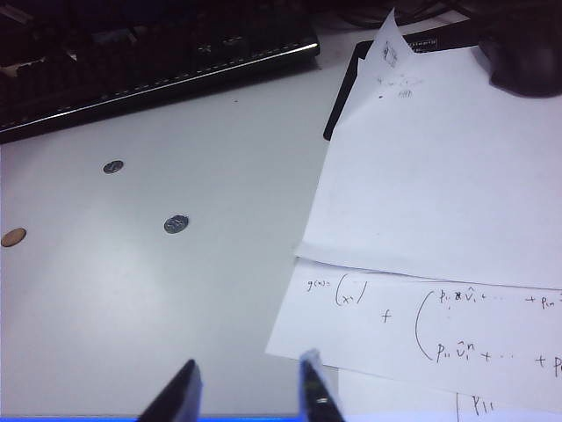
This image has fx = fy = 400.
How big is the sideways gap from the hand to the coin at (13, 237), and which way, in inches? Count left as positive. Answer: +9
How far forward until the jaws are level with the coin at (13, 237), in inches? Answer: 8
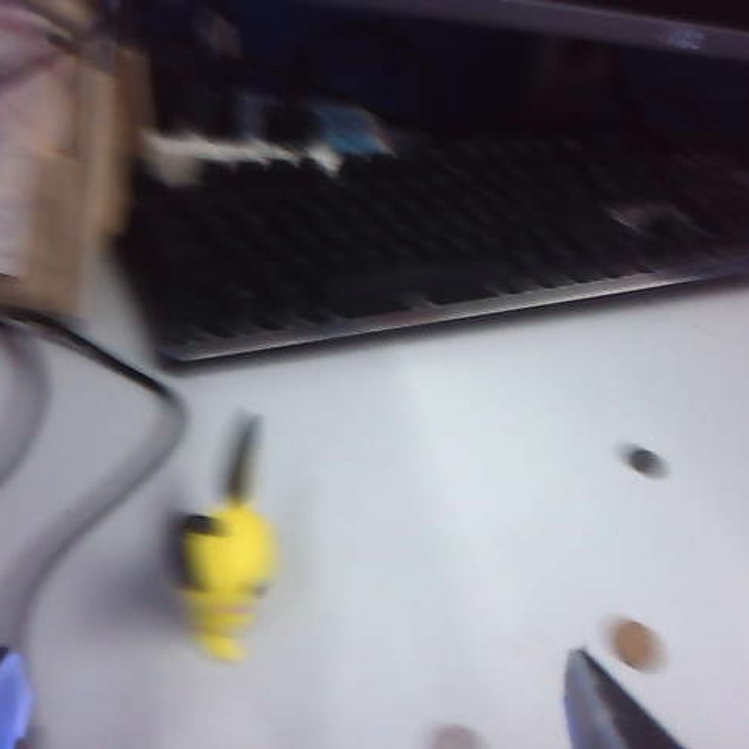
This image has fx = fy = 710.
How far forward until the jaws are level with the doll at (225, 576), in inches? Answer: 4
